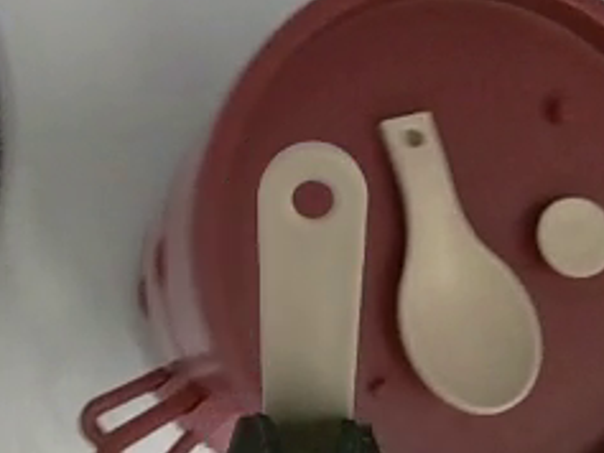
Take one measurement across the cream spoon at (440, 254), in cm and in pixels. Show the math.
True span ≈ 7.6 cm
Edge pixels: (391, 121), (500, 412)
Span in pixels = √((500 - 391)² + (412 - 121)²) = 311 px
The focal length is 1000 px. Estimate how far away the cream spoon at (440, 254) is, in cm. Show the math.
Distance = focal length × true span / span in pixels = 1000 × 7.6 / 311 = 24.4 cm
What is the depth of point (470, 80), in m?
0.26
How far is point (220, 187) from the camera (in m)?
0.23
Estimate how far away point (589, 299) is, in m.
0.26
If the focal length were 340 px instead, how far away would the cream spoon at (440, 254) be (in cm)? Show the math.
Distance = focal length × true span / span in pixels = 340 × 7.6 / 311 = 8.3 cm
